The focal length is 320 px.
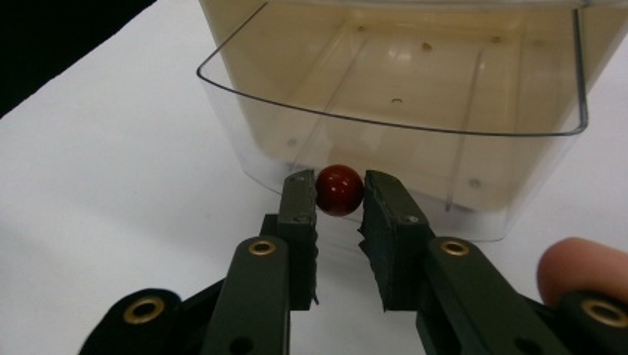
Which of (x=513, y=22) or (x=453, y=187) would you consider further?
(x=513, y=22)

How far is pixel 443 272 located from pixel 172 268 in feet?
0.462

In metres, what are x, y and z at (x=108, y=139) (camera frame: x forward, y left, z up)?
(0.232, 0.148, 0.027)

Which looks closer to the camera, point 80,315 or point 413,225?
point 413,225

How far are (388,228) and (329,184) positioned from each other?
0.029 meters

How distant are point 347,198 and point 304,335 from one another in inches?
2.74

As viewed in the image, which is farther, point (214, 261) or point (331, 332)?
point (214, 261)

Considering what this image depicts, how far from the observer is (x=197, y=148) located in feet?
0.699

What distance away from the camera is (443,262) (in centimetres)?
6.4

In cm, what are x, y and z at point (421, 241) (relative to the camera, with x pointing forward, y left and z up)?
(7.2, -2.4, -1.5)

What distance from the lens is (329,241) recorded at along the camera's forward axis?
0.518ft

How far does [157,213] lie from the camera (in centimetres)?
18.4

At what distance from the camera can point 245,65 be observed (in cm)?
15.5

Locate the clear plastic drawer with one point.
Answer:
[393, 95]

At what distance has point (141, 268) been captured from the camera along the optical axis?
16.3 centimetres

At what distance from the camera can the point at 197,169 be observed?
0.660 ft

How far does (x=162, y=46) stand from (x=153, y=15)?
0.078 m

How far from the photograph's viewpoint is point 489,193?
5.70 inches
